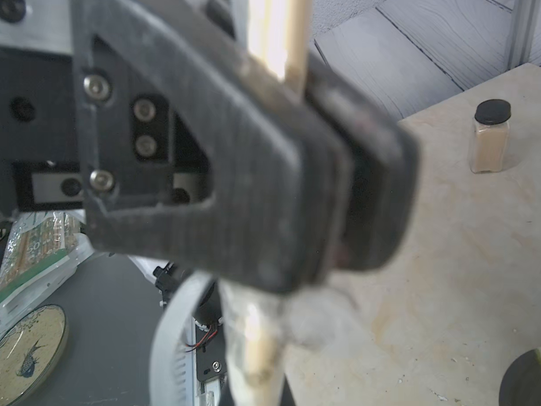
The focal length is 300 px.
the spice jar at (491, 129) measured length	108 mm
farther object (the cream plate at (23, 358) | the spice jar at (491, 129))	the cream plate
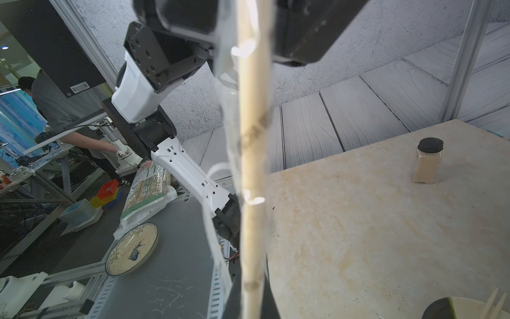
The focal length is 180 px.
farther object (the spice jar at (429, 150) | the cream plate at (133, 248))	the cream plate
